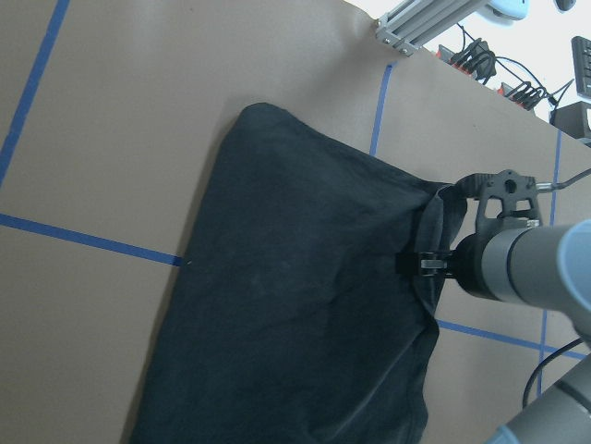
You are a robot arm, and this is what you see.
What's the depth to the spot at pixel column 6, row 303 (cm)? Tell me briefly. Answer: It's roughly 38.5 centimeters from the lens.
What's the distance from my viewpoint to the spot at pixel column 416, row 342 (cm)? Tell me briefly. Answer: 58.0 centimeters, roughly.
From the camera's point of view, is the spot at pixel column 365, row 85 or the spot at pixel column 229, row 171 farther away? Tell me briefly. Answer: The farther one is the spot at pixel column 365, row 85.
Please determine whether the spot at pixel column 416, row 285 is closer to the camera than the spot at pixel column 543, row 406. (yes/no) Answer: no
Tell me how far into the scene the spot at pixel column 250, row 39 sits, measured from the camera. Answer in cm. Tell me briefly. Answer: The camera is 52.8 centimeters from the spot at pixel column 250, row 39.
